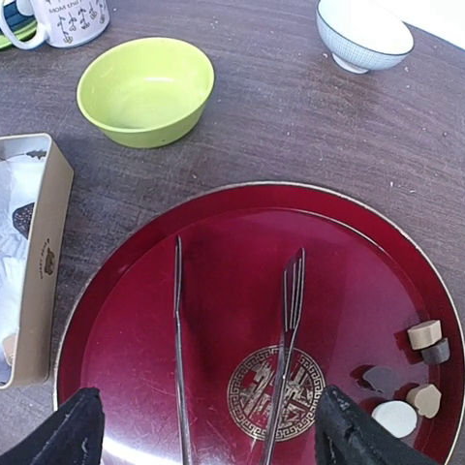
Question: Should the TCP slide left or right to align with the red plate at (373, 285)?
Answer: Right.

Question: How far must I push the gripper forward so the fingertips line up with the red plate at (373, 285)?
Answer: 131 mm.

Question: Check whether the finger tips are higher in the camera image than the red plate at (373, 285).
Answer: No.

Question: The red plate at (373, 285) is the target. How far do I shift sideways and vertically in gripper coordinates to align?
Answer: Right 130 mm and down 44 mm.

